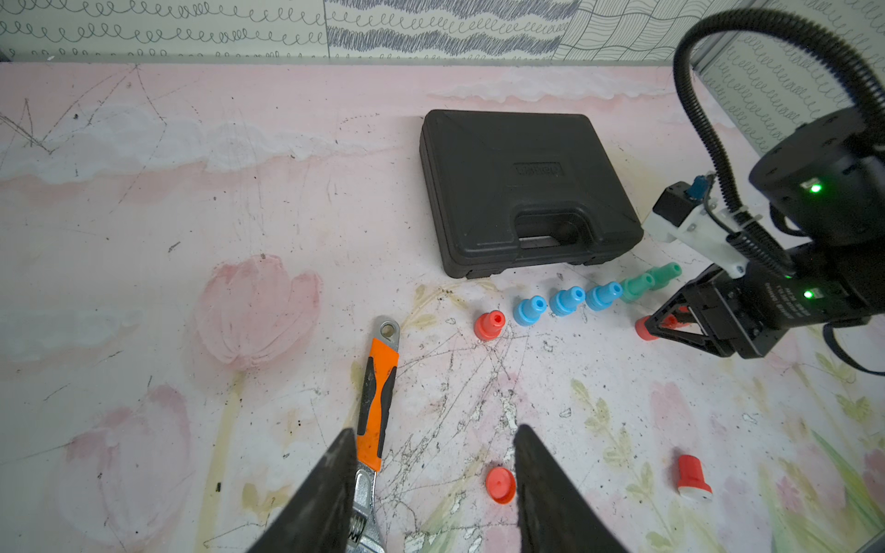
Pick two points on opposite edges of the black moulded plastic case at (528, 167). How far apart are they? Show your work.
Physical size ≈ 18.4 cm
Opposite edges: (522, 112), (539, 264)
Size in the image = √((539 − 522)² + (264 − 112)²) = 153 px
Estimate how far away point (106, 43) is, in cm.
39.0
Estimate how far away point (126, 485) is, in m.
0.232
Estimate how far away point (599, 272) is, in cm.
39.8
